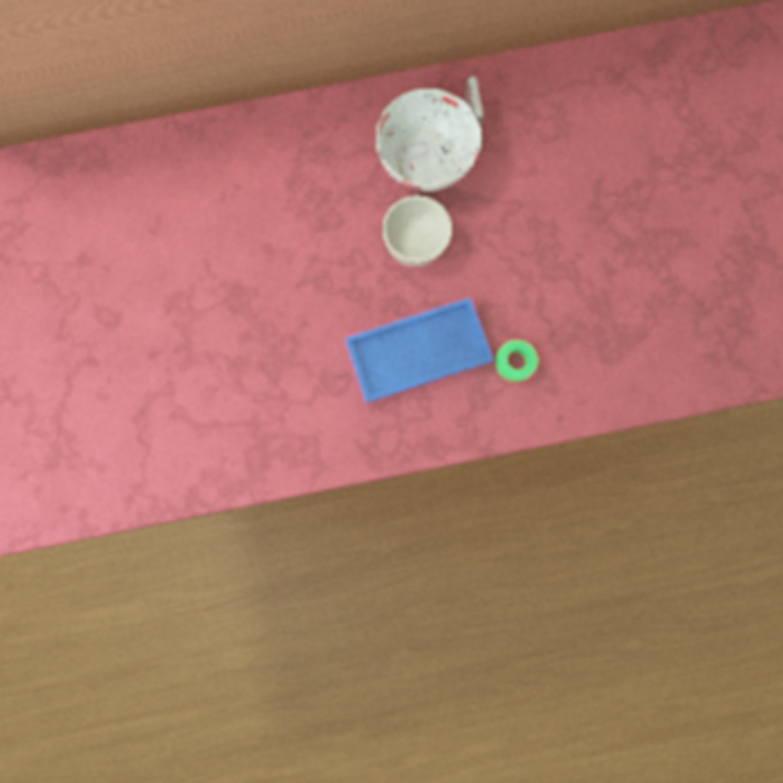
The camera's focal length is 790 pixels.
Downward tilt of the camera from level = 80°
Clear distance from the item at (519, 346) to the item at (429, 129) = 24.8 centimeters
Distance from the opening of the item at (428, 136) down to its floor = 6.0 centimeters
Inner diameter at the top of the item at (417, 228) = 9.5 centimeters
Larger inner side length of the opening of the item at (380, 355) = 17.9 centimeters
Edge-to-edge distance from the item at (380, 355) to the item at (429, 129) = 16.7 centimeters
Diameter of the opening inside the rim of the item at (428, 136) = 15.0 centimeters
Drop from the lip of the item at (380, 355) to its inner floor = 1.1 centimeters
